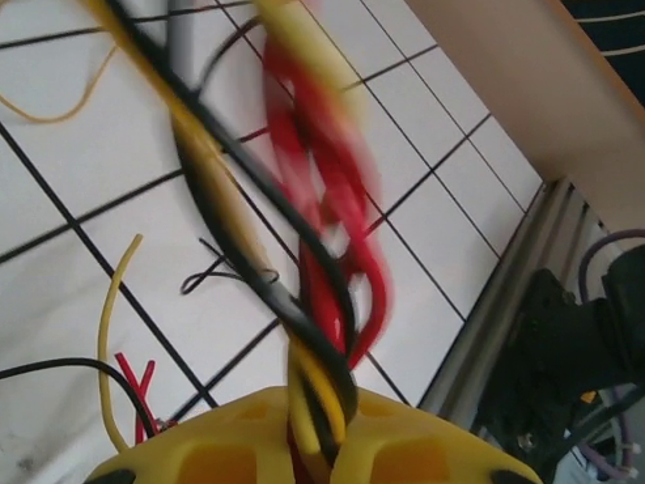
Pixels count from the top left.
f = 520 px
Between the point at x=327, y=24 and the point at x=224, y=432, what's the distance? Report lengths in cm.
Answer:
About 45.0 cm
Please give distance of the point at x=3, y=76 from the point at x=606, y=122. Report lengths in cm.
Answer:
About 61.3 cm
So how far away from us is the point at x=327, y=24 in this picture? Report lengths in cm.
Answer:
About 46.3 cm
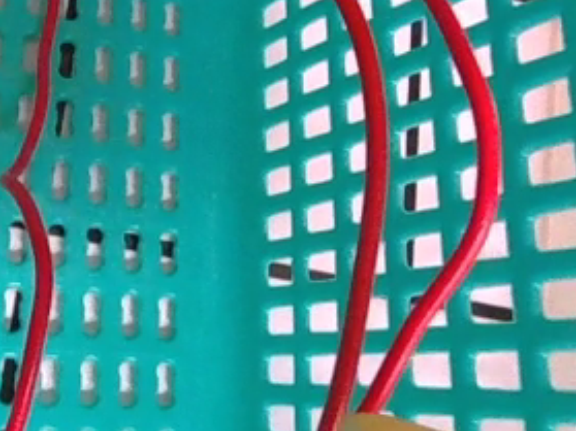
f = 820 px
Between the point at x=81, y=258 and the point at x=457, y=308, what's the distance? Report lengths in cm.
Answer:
About 8.3 cm
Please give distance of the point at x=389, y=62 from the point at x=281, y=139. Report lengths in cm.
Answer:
About 4.0 cm
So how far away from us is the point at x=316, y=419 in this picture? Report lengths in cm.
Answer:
About 17.4 cm
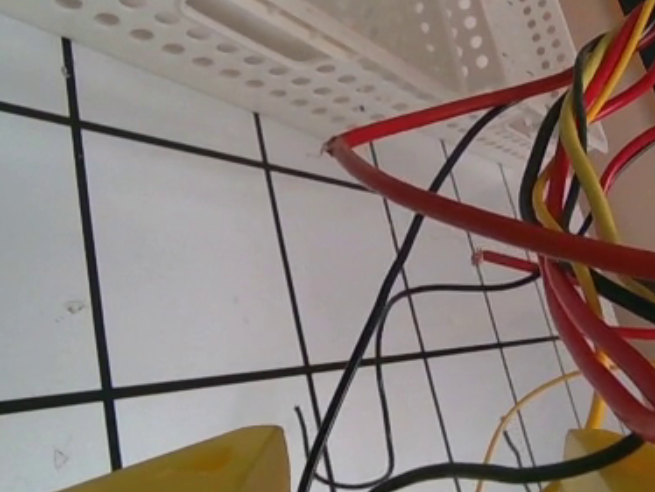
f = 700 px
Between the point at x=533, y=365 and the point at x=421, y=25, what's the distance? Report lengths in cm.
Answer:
About 26.7 cm
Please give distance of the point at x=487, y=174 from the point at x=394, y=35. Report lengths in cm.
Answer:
About 20.3 cm
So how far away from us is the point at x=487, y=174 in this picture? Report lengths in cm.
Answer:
About 55.7 cm
